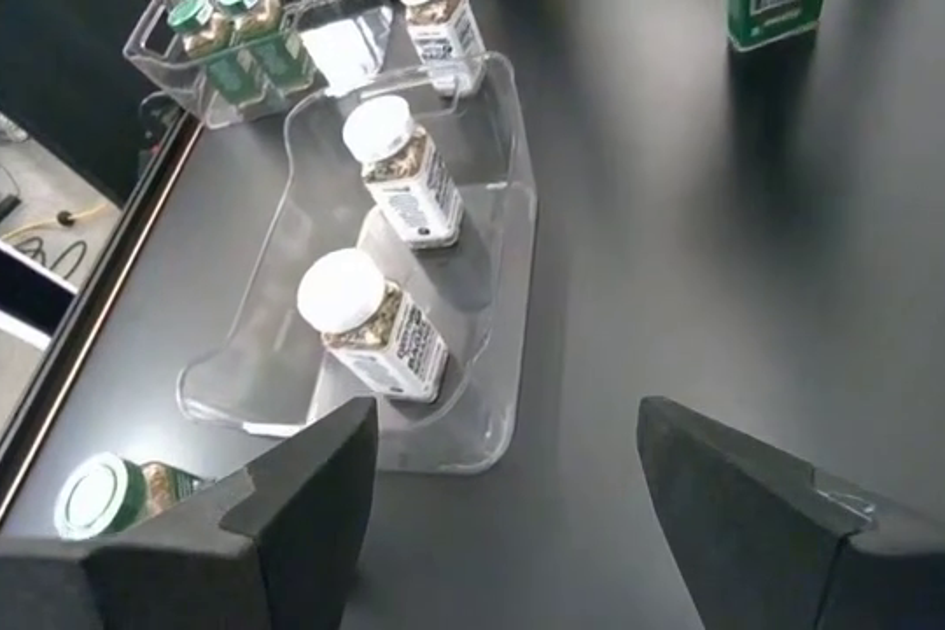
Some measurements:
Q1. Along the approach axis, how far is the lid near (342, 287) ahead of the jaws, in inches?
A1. 7.2 inches

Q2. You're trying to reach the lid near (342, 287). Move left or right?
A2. left

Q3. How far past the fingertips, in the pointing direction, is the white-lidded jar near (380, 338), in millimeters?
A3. 184 millimeters

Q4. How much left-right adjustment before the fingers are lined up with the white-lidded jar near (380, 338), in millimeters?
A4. left: 52 millimeters

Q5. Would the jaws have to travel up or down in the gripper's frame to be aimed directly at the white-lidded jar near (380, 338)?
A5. down

